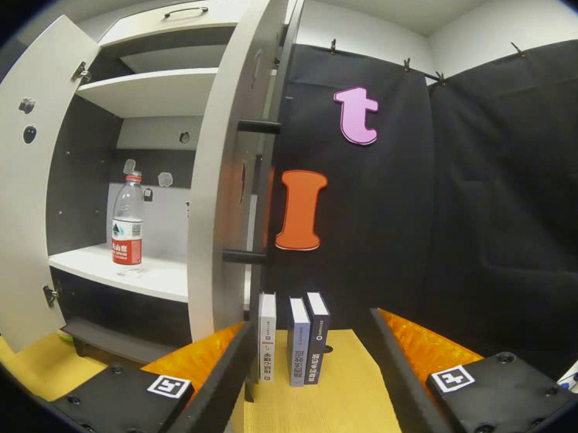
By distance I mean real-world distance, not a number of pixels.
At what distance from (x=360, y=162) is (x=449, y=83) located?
2.136 feet

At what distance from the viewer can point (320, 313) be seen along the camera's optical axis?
1.622ft

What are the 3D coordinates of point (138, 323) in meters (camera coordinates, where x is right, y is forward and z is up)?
(-0.407, 0.511, -0.321)

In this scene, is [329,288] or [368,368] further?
[329,288]

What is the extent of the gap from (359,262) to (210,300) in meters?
0.794

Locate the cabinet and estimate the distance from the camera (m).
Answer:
(160, 89), 0.419 m

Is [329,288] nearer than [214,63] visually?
No

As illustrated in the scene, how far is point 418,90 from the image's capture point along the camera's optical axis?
2.854ft

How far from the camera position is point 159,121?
60.7 centimetres

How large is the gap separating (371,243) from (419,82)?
34.48 inches

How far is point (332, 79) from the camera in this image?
0.862m

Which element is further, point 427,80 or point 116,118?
point 427,80

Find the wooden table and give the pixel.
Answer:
(303, 426)

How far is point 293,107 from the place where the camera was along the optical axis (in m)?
0.846

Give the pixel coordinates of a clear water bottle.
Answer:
[128,222]

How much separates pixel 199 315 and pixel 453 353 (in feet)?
0.449

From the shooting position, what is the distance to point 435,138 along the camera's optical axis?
0.873 m

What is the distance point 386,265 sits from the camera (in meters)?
0.855

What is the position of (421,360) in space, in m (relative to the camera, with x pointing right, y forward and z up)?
(0.054, 0.076, -0.069)

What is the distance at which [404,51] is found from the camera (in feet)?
3.232
